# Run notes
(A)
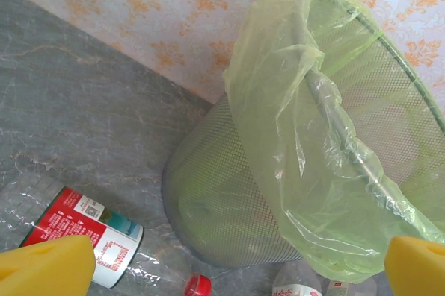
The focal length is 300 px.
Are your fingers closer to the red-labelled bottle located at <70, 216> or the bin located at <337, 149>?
The bin
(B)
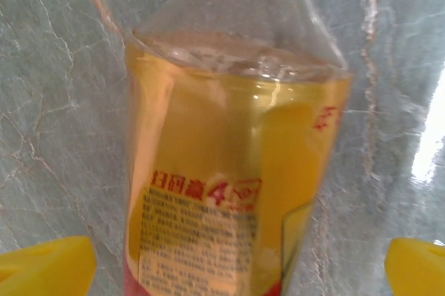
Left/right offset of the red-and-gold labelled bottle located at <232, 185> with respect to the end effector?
2 mm to the left
